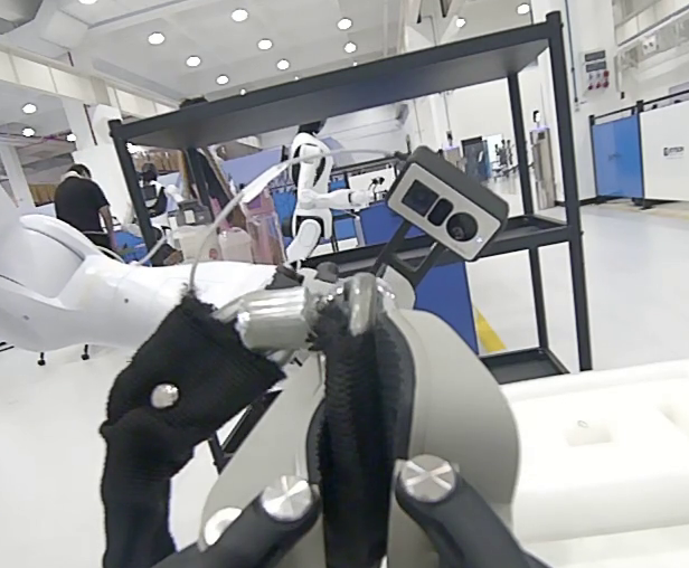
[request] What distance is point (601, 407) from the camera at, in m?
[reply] Maybe 0.502 meters.
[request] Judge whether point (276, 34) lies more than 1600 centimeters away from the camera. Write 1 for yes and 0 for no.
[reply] 0
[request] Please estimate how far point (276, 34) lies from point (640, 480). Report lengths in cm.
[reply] Somewhere around 688.7 centimeters.
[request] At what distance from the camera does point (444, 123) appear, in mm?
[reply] 5100 millimeters, roughly.
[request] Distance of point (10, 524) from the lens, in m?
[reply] Roughly 1.815 meters.
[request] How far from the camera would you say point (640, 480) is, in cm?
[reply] I'd say 37.0 centimeters.
